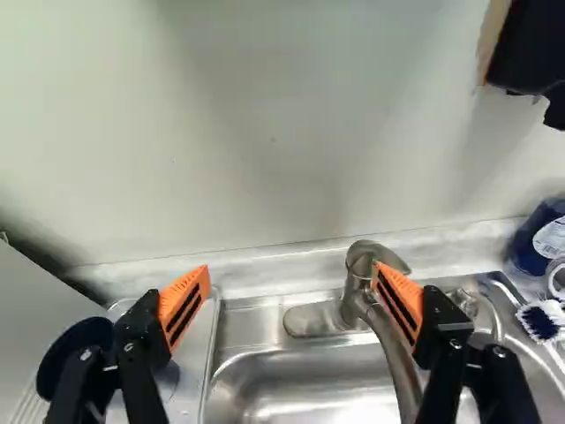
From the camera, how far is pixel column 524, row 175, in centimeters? Approx. 33.1 centimeters
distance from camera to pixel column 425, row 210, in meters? Approx. 0.372 meters
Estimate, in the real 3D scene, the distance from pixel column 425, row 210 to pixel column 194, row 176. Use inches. Approx. 15.1 inches
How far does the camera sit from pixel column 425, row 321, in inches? Approx. 4.5 inches
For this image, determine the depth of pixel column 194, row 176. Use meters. Approx. 0.300 meters
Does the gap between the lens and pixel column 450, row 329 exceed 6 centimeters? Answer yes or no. Yes
